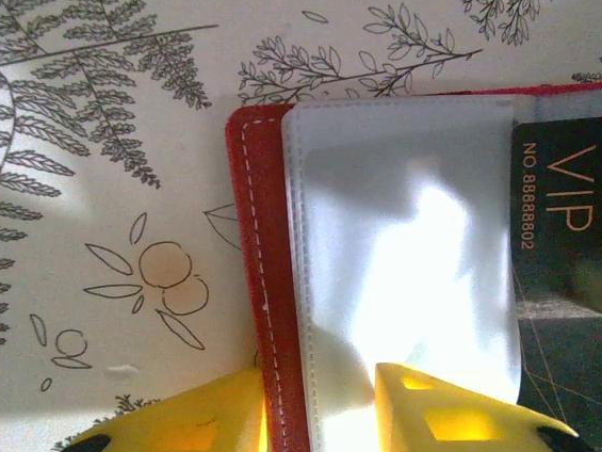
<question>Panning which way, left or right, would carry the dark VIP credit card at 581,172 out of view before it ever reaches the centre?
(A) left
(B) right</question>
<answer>A</answer>
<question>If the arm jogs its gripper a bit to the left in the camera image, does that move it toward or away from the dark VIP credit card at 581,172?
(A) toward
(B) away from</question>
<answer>B</answer>
